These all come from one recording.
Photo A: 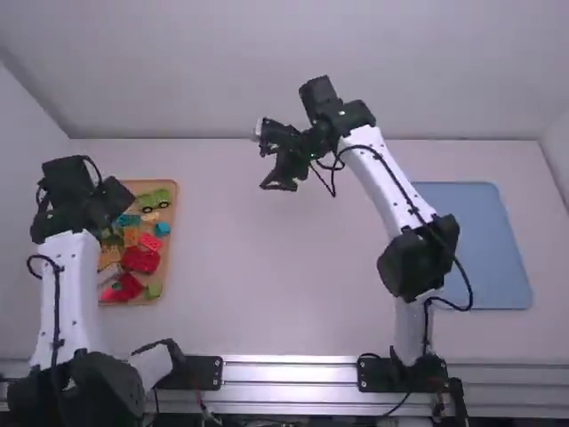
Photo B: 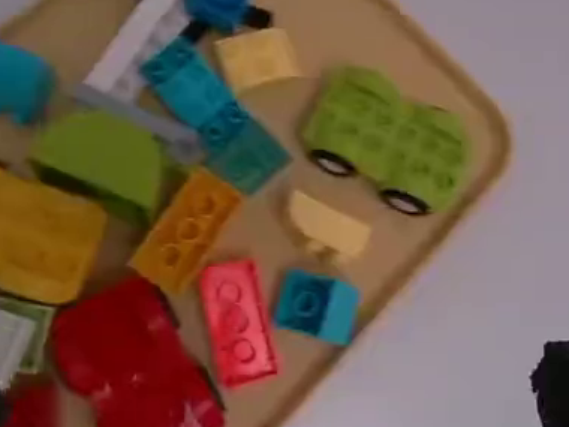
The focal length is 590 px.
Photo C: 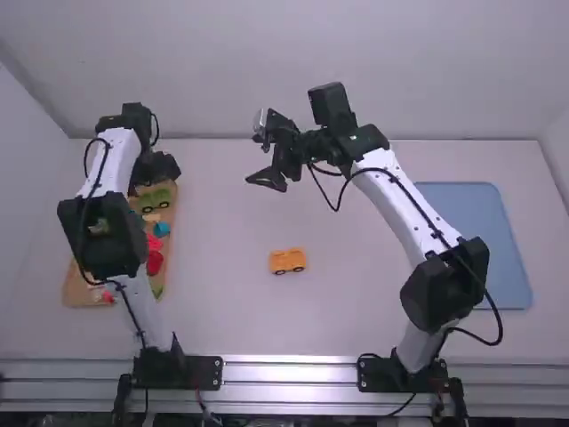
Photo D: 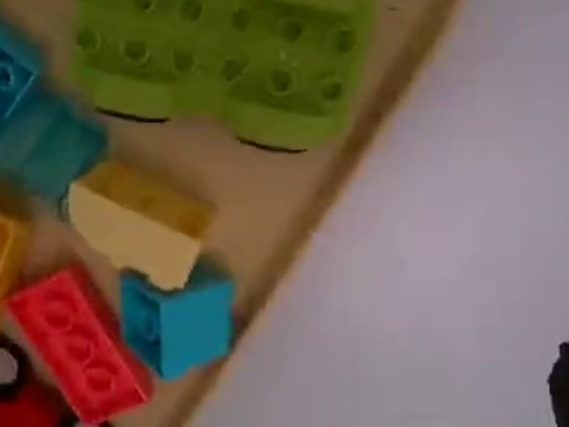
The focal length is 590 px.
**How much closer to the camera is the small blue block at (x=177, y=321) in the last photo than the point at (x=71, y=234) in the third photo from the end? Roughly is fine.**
88 mm

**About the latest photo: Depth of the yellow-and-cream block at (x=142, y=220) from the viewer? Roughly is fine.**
roughly 192 mm

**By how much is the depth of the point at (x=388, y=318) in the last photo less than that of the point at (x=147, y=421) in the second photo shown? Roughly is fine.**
56 mm

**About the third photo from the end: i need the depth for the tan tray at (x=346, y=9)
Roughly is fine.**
roughly 370 mm

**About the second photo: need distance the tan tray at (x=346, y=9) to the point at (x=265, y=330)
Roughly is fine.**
roughly 206 mm

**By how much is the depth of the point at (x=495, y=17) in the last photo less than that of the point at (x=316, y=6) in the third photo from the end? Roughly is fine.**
172 mm

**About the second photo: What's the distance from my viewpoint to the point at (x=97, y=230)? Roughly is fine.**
roughly 303 mm

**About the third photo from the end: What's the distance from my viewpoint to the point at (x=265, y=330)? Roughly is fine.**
roughly 321 mm

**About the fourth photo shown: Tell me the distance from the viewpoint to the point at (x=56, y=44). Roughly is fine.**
roughly 203 mm

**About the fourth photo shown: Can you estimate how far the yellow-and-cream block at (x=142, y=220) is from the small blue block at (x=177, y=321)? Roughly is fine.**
roughly 41 mm

